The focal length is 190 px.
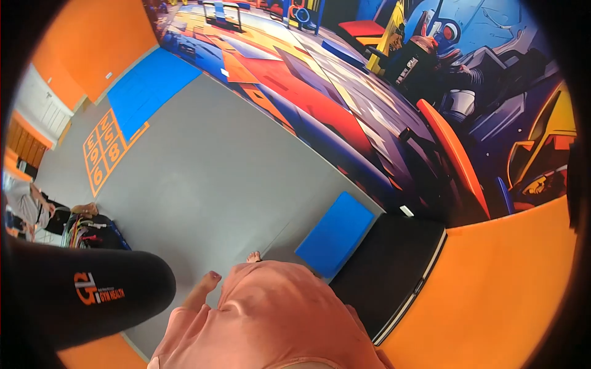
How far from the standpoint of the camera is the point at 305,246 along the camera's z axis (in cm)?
135.0

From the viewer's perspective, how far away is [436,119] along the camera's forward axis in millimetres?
616

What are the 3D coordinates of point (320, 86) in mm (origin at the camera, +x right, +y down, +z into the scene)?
(159, -588, 998)

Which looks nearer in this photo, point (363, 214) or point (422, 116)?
point (422, 116)

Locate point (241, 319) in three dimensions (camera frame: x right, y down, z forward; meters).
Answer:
(-0.081, 0.209, 0.234)

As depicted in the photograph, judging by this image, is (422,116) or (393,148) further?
(393,148)

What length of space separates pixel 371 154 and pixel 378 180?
0.249 meters

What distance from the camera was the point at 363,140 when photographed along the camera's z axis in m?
1.121

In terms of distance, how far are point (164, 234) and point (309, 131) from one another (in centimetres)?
155.7

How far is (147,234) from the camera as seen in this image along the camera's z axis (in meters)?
1.262

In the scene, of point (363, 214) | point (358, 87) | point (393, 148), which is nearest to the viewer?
point (358, 87)

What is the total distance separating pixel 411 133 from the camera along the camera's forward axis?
0.800 metres

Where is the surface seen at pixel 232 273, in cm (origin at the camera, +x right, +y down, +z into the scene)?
(-22.1, 32.2, 61.7)

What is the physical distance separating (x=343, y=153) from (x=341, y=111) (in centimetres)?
40.0

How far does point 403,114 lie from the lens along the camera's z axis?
2.464ft

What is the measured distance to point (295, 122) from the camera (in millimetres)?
1530

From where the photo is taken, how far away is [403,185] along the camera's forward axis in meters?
1.156

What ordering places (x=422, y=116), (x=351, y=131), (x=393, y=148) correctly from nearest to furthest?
(x=422, y=116)
(x=393, y=148)
(x=351, y=131)

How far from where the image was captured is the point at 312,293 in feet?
1.253

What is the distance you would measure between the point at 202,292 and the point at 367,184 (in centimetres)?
136.4

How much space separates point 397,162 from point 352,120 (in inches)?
14.96

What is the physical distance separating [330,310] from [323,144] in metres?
1.356
